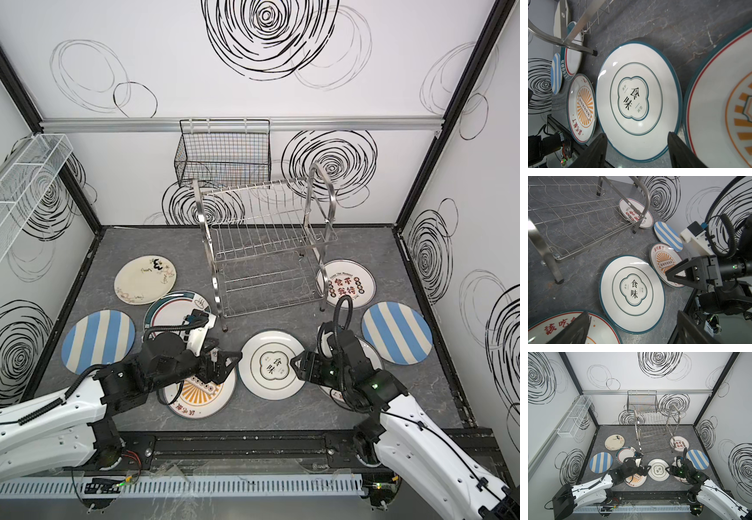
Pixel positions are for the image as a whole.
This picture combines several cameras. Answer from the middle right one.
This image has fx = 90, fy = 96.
<question>How far apart sideways are the gripper tips and the sunburst plate near [543, 330], and in what direction?</question>
<answer>left by 14.6 centimetres</answer>
<question>What distance is the sunburst plate near [543, 330] from the camera at?</question>
<answer>roughly 15.4 centimetres</answer>
